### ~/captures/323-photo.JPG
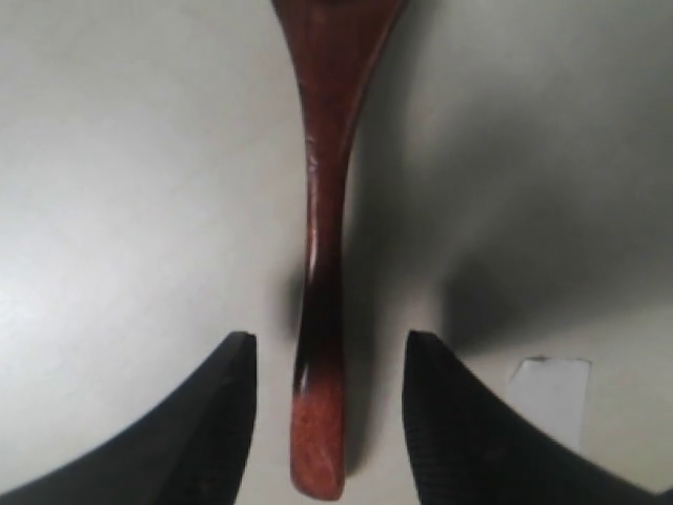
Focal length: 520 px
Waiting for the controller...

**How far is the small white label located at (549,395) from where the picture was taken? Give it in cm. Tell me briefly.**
Depth: 13.4 cm.

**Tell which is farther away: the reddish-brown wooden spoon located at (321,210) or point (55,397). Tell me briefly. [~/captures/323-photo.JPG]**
Point (55,397), by depth.

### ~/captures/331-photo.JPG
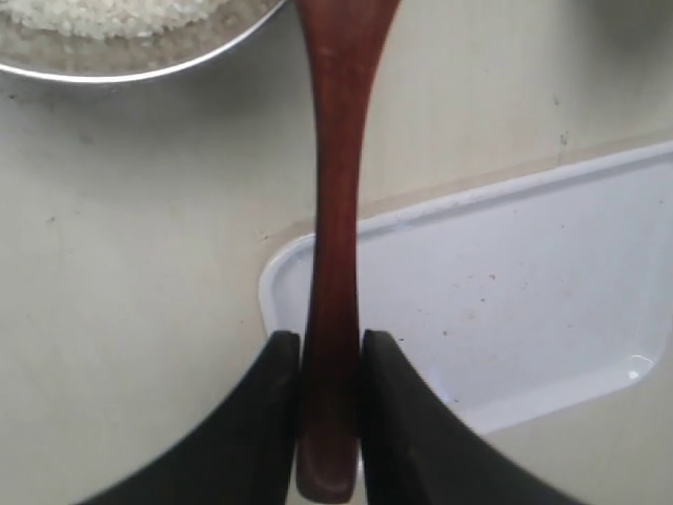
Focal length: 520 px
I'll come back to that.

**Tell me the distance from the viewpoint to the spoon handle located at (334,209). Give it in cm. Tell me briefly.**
9.6 cm from the camera.

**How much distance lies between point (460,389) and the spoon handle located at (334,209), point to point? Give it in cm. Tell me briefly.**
Estimated: 27.9 cm.

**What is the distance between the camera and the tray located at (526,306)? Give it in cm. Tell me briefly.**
Its depth is about 31.5 cm.

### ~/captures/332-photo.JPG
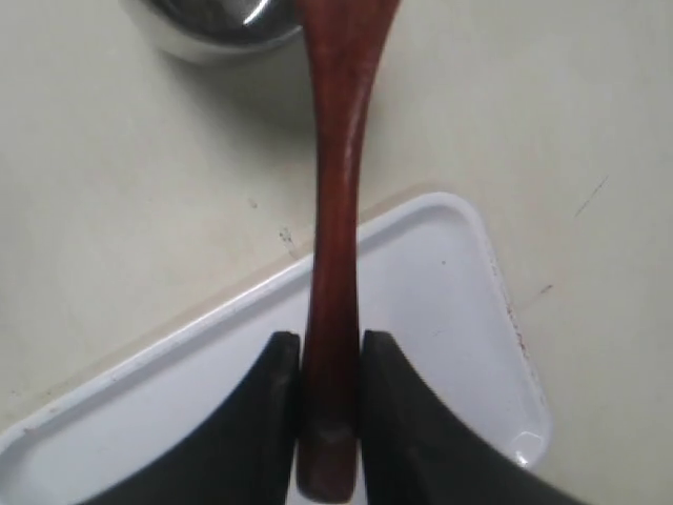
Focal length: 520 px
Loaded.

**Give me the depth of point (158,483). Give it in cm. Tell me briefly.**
6.2 cm.

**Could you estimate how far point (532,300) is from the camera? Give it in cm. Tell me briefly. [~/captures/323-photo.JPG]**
The camera is 12.4 cm from point (532,300).

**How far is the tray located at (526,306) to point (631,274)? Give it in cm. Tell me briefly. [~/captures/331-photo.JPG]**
Estimated: 7.2 cm.

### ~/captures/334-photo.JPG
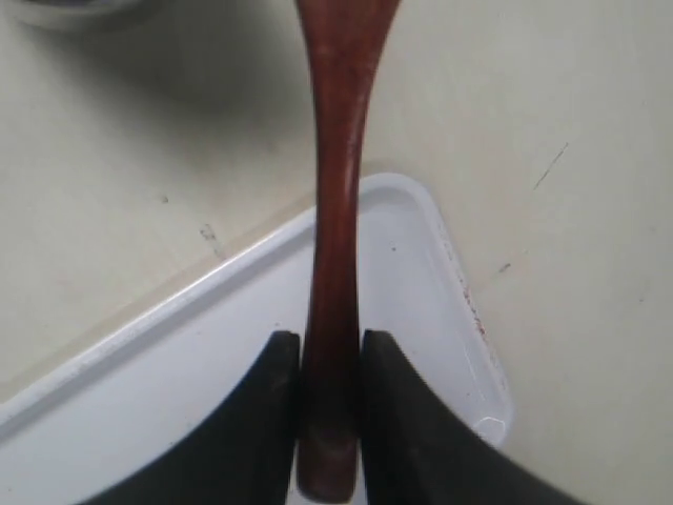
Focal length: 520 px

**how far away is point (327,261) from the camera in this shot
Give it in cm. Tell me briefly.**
10.0 cm, roughly.

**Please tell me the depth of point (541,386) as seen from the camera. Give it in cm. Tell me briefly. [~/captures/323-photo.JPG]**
13.4 cm from the camera.

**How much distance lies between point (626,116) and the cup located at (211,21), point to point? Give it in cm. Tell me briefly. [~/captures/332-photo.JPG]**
22.3 cm or so.

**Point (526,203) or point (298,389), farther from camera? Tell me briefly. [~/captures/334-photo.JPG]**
My answer is point (526,203).

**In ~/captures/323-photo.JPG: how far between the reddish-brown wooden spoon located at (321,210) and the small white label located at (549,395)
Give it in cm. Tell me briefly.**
About 7.8 cm, straight-line.

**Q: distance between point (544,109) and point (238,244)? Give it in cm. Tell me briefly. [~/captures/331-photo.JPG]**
16.1 cm

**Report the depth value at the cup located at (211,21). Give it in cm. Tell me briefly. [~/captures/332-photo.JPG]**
20.9 cm from the camera.

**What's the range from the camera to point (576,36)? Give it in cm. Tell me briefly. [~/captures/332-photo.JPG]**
26.4 cm from the camera.

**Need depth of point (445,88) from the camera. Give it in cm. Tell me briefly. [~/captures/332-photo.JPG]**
The depth is 25.0 cm.

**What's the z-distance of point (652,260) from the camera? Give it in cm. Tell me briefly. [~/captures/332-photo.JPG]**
About 32.0 cm from the camera.

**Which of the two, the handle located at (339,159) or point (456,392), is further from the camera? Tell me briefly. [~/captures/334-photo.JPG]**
The more distant is point (456,392).

